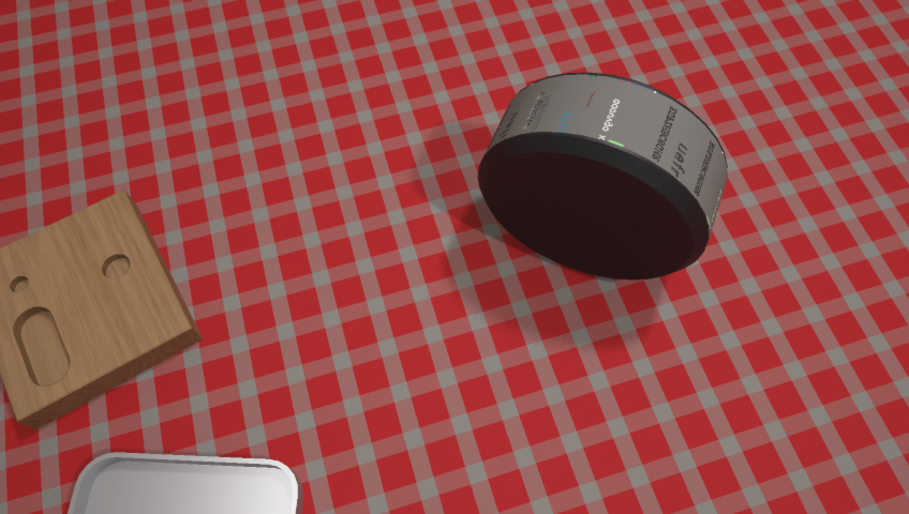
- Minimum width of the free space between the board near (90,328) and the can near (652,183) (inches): 4.8 inches
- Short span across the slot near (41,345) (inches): 0.6 inches
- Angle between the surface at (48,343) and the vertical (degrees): 90 degrees
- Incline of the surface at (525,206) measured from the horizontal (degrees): 90 degrees
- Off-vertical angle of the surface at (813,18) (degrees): 90 degrees
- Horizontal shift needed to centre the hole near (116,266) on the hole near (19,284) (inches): 1.5 inches
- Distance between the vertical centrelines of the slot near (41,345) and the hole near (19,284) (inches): 1.1 inches
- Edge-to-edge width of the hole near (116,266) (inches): 0.4 inches
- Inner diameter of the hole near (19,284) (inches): 0.3 inches
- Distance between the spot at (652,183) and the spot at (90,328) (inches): 8.3 inches
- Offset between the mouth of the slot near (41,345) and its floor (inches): 0.2 inches
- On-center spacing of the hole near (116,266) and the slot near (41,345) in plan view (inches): 1.5 inches
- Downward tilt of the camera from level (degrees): 64 degrees
